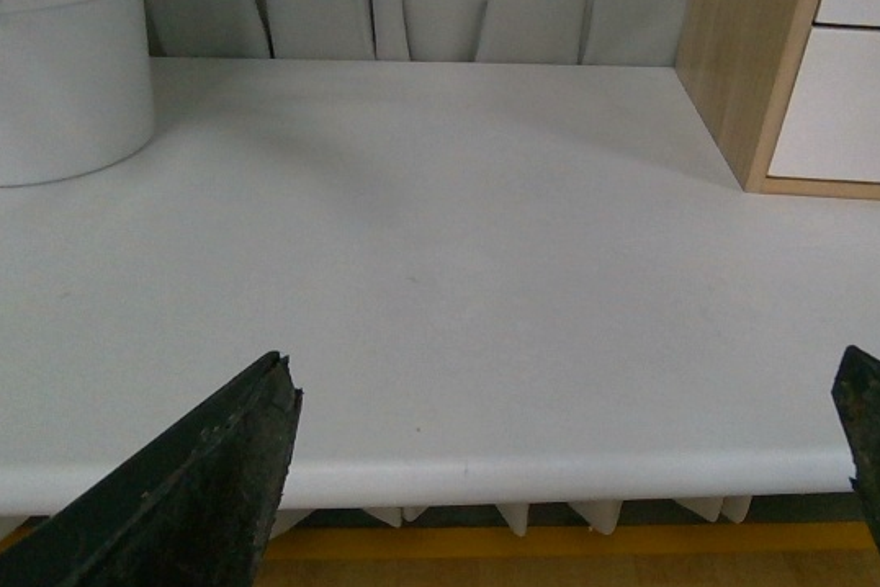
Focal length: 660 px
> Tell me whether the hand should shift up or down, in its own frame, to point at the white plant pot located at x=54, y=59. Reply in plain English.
In the tool frame, pointing straight at the white plant pot located at x=54, y=59 requires the gripper to move down.
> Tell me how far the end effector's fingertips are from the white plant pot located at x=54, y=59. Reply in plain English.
The Euclidean distance from the gripper fingertips to the white plant pot located at x=54, y=59 is 41.8cm.
